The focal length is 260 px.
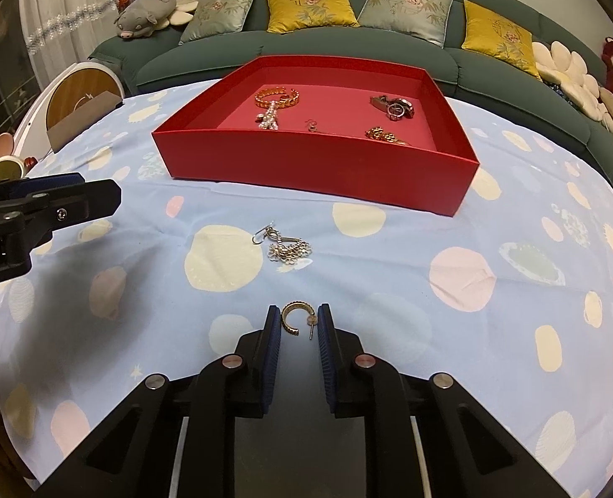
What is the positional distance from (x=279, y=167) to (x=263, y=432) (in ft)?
0.520

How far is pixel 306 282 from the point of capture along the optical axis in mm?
141

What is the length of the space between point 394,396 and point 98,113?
0.694m

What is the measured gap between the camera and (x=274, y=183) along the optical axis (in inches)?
7.20

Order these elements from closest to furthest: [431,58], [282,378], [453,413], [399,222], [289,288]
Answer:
[453,413] → [282,378] → [289,288] → [399,222] → [431,58]

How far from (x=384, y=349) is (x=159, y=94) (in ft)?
1.805

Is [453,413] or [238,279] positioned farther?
[238,279]

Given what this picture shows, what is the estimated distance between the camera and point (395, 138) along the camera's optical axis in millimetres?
209

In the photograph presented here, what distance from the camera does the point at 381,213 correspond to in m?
0.166

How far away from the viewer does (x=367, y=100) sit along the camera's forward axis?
284 mm

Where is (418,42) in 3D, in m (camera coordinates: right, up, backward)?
(0.445, 0.794, -0.683)

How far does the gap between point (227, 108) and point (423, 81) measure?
0.256m

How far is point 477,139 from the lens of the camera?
231 millimetres

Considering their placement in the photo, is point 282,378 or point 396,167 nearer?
point 282,378

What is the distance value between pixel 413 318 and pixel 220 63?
106.3 cm

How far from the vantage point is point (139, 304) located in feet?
0.440

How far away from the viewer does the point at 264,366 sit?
8.1 centimetres

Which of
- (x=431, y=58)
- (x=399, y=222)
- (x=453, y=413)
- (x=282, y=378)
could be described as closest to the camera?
(x=453, y=413)

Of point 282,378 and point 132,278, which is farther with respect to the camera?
point 132,278

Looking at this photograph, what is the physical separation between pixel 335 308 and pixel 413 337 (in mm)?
44

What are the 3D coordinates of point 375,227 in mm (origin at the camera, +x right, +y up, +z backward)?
(44, 14, -160)

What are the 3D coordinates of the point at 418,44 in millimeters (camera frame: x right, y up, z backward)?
(431, 765, -667)

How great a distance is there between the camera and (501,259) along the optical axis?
0.462 ft
